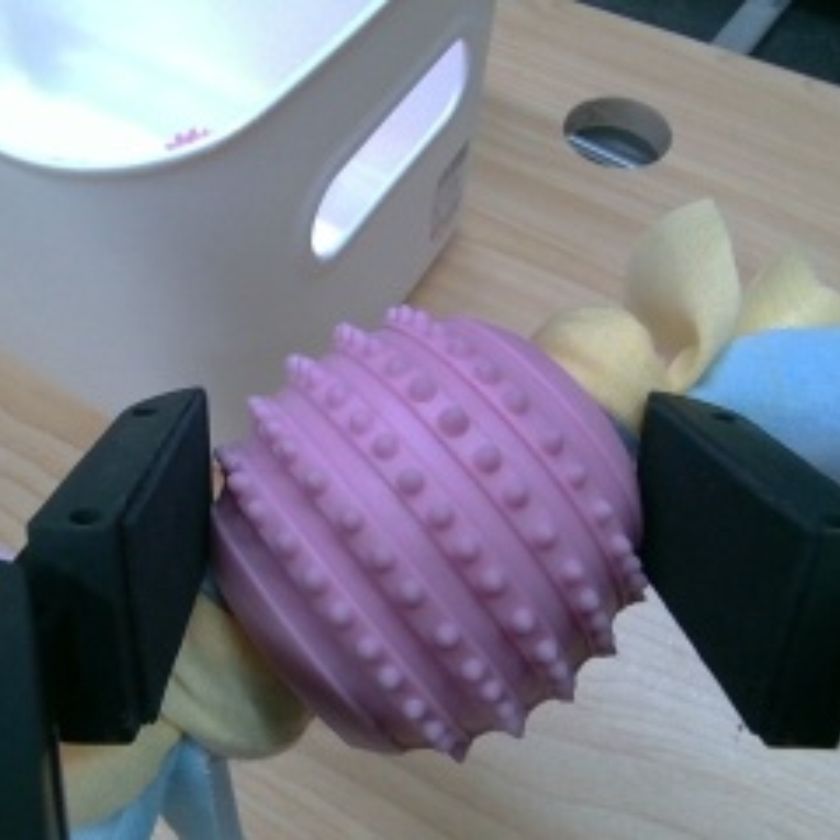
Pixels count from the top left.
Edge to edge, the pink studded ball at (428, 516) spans 1.9 inches.
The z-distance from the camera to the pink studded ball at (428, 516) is 3.2 inches.
